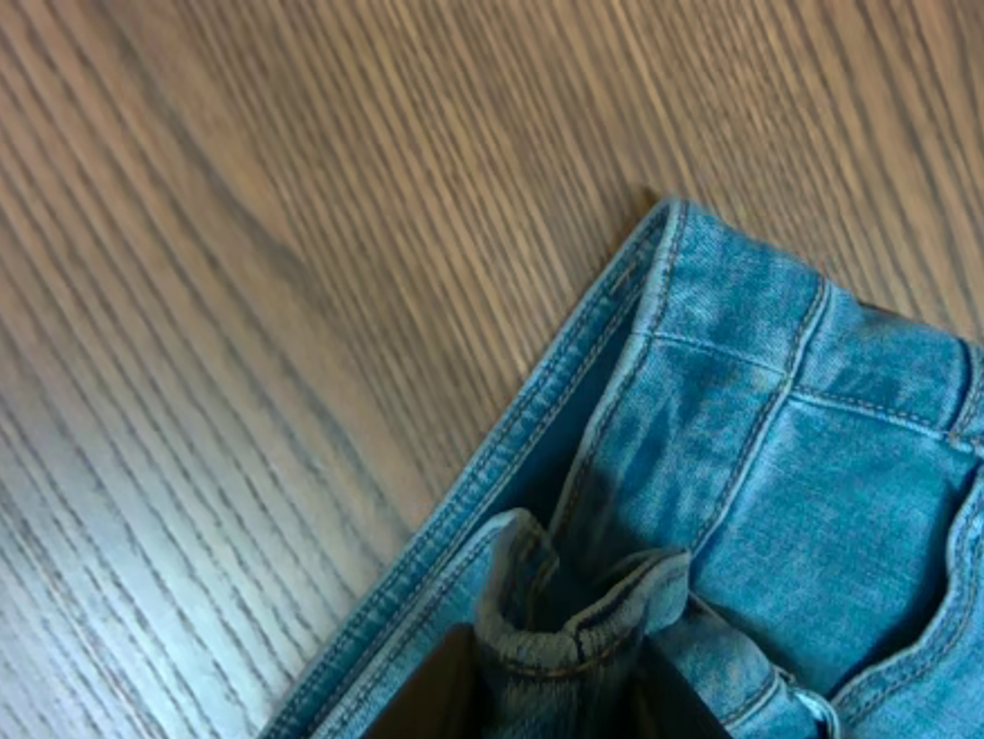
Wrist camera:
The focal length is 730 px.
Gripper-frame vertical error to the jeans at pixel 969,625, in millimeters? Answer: It's 57mm down in the gripper's frame.
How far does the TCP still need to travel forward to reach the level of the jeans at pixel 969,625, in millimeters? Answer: Roughly 69mm ahead of the tips.
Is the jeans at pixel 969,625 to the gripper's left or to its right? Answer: Going by the photo, right.
